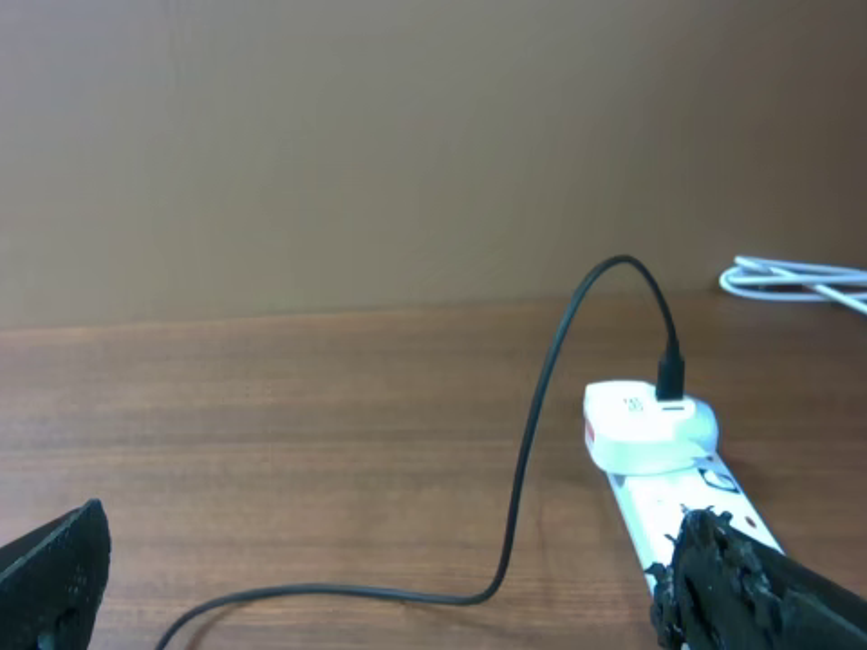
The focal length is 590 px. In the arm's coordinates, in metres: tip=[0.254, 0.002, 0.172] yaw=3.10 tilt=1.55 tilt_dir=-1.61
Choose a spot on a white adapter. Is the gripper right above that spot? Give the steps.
White adapter: at (652, 439)
Where the gripper would land: below the image
Error right in the image: about 0.134 m
Error up in the image: about 0.196 m
Image right, in the arm's axes = (cos(yaw), sin(yaw)) = (cos(3.10), sin(3.10)) = (-0.999, 0.042)
Image up, in the arm's axes = (-sin(yaw), cos(yaw)) = (-0.042, -0.999)
Move = error right * image right + error up * image up = 0.134 * (-0.999, 0.042) + 0.196 * (-0.042, -0.999) = (-0.142, -0.190) m
New position = tip + move = (0.254, 0.002) + (-0.142, -0.190) = (0.112, -0.188) m
Length of the move = sqrt((-0.142)^2 + (-0.190)^2) = 0.237 m
Lined up (within 0.02 m)? 0.237 >= 0.02, so no
